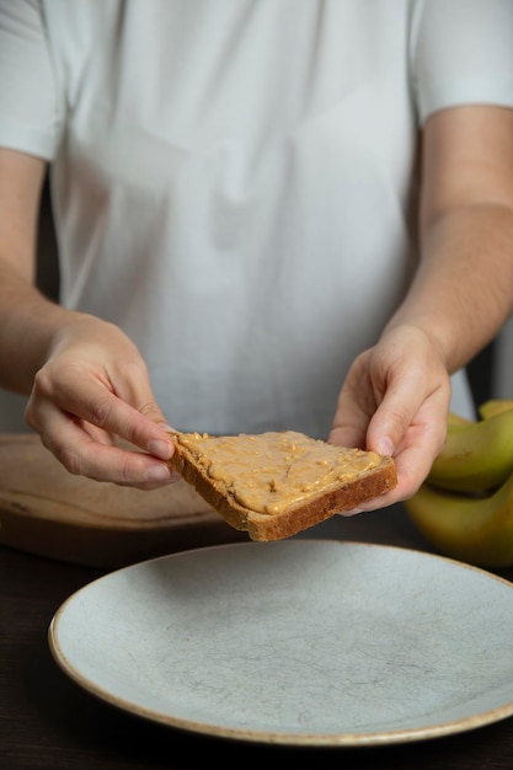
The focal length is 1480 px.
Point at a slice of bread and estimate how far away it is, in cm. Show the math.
Location: (279, 477)
Edge pixels: (171, 468), (393, 487)
Size in the image = sqrt((393 - 171)^2 + (487 - 468)^2) = 223 px
True size ≈ 13.5 cm
Depth = focal length * true size / size in the image = 1480 * 13.5 / 223 = 89.6 cm
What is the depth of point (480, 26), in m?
1.217
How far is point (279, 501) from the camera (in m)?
0.861
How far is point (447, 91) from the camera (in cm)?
122.3
